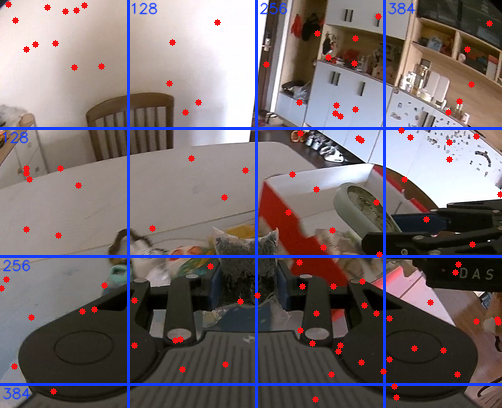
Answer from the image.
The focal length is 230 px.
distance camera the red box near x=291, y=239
Roughly 0.310 meters.
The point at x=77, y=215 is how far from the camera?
Roughly 0.376 meters.
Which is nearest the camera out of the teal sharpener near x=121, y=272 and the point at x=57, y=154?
The teal sharpener near x=121, y=272.
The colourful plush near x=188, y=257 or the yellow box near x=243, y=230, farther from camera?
The yellow box.
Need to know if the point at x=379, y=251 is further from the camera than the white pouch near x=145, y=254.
No.
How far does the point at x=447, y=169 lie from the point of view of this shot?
Roughly 1.293 meters.
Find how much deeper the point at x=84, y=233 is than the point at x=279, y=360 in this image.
Roughly 0.299 meters.
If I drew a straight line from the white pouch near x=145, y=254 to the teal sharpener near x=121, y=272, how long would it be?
Roughly 0.046 meters.
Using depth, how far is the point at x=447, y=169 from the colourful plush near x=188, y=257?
Roughly 1.901 meters.
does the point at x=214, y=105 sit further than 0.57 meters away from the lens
Yes.
